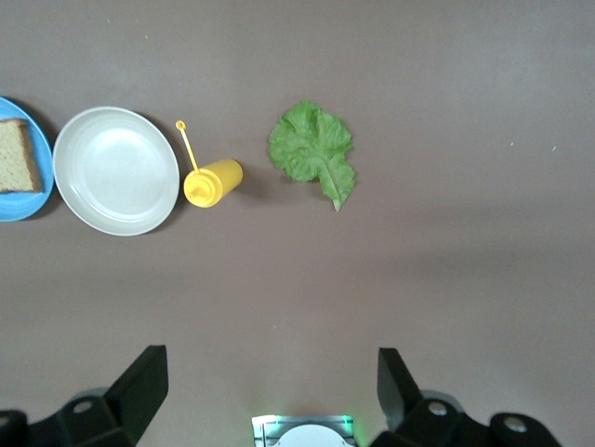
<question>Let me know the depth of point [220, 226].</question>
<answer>59.7 cm</answer>
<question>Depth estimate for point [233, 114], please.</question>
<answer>54.9 cm</answer>
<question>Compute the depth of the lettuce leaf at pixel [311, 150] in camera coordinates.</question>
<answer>54.4 cm</answer>
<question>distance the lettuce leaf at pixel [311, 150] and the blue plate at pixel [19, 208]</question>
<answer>48.3 cm</answer>
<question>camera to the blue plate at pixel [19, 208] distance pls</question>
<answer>58.0 cm</answer>
